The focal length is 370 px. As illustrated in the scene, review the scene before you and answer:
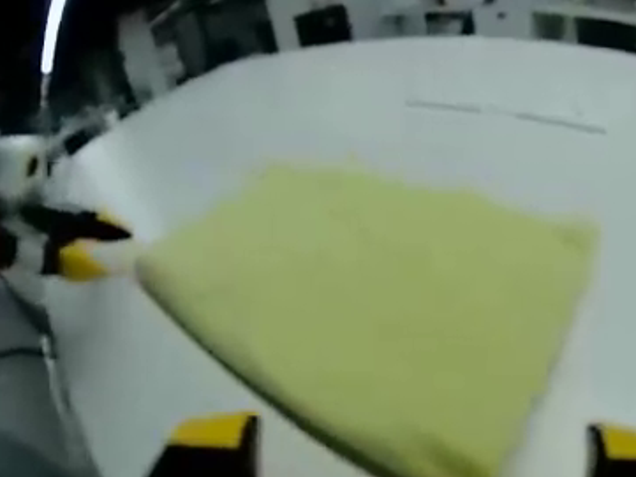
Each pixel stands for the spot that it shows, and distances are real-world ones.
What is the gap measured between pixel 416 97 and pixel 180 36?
19.433 ft

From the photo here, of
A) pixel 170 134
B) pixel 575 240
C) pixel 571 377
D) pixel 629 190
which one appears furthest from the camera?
pixel 170 134

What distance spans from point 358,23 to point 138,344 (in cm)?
293.8

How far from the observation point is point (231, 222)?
383 millimetres

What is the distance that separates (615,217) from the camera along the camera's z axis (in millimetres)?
225

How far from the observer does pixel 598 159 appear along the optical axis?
29.3cm

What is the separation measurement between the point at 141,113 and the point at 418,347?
65.75 inches

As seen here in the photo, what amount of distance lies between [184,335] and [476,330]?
0.217 m

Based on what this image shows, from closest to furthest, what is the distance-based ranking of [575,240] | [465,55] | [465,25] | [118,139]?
[575,240] → [465,55] → [118,139] → [465,25]

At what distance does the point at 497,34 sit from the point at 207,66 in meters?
4.845

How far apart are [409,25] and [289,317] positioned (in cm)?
317.3

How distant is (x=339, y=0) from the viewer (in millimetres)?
2474

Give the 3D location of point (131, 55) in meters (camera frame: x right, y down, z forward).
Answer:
(-3.051, -2.725, 4.673)

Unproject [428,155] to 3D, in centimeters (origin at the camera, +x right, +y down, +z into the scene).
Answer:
(11.7, -9.1, 38.0)

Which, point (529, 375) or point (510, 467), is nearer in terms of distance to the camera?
point (510, 467)

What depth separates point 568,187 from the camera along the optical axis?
0.894 ft

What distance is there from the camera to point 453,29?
2.658m

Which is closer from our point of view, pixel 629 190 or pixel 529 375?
pixel 529 375

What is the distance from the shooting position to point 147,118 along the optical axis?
126.6 centimetres

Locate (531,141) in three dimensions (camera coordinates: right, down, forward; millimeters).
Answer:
(232, -113, 353)

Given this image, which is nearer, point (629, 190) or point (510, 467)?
point (510, 467)

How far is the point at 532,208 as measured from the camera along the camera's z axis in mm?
263

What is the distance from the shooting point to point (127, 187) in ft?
2.086
